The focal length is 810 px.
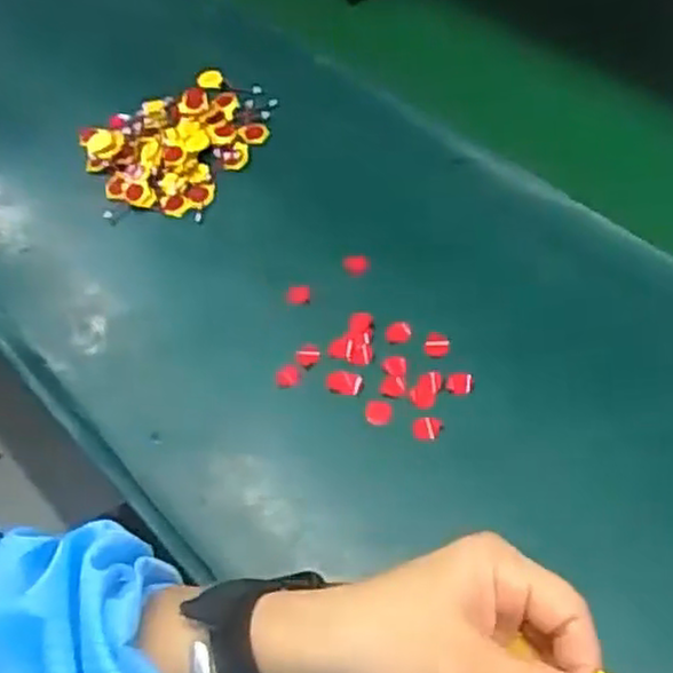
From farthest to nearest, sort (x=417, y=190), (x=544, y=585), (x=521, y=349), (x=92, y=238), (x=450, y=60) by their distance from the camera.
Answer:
(x=450, y=60)
(x=92, y=238)
(x=417, y=190)
(x=521, y=349)
(x=544, y=585)

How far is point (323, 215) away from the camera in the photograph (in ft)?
2.026

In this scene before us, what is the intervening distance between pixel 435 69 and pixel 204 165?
0.809 ft

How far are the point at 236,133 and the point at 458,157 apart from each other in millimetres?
192

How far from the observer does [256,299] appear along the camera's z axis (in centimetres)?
57.9

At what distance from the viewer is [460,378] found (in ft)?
1.651

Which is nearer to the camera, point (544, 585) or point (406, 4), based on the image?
point (544, 585)

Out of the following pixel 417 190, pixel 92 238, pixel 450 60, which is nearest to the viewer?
pixel 417 190

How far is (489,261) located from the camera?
1.789 ft

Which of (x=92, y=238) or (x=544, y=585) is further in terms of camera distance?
(x=92, y=238)

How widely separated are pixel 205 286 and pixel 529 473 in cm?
27.5

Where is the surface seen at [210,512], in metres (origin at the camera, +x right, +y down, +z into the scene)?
(-0.079, 0.110, 0.503)

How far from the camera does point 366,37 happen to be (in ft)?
2.579

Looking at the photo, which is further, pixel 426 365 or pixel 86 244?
pixel 86 244

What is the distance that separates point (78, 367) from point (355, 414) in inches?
7.99

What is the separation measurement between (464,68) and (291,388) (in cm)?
38.9

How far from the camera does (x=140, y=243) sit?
0.650 m

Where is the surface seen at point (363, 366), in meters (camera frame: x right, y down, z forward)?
(0.018, 0.020, 0.527)

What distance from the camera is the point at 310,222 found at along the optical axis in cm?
61.8

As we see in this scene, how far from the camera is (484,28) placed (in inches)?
29.57

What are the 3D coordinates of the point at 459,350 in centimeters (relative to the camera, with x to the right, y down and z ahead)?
(7.8, 0.9, 51.5)

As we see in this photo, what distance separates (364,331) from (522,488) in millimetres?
152

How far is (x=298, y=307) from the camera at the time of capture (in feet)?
1.853
